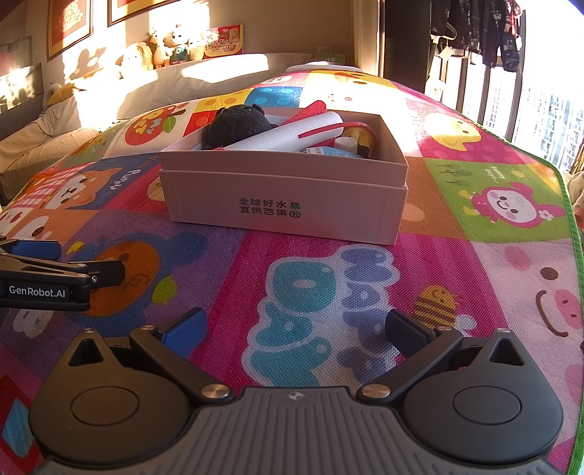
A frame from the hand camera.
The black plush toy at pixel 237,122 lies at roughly 231 mm from the camera.
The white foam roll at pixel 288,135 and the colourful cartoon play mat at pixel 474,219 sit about 204 mm from each other.
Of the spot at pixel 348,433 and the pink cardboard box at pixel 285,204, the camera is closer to the spot at pixel 348,433.
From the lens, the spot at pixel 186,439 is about 40 mm away.
